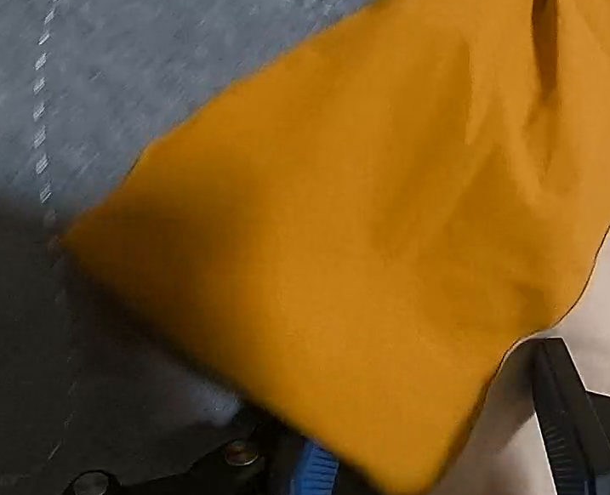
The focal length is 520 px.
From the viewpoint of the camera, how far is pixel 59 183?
0.096 metres

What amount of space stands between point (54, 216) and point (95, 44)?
35 mm

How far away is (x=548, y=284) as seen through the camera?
0.108m

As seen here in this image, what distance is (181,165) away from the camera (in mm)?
100

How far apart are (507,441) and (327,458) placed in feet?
0.168

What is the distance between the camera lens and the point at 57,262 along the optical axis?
9.6cm

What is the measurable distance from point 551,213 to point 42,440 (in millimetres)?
119

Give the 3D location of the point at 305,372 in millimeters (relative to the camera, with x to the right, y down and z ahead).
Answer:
(0, 22, 94)

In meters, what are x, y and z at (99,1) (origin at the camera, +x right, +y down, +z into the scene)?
(-0.047, -0.050, 0.098)

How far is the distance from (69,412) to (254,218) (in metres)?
0.055

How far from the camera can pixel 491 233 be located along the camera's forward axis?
0.107 meters

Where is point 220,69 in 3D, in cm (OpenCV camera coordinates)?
(-2.0, -3.8, 11.0)

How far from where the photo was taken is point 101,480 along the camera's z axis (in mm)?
79

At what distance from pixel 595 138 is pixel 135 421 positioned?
0.409 feet

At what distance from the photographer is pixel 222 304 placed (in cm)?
9.3

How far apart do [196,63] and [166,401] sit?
7.1 cm

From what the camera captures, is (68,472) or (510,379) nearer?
(68,472)

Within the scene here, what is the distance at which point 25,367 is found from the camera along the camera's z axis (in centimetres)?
9.3

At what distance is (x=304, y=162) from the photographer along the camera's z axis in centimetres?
9.9
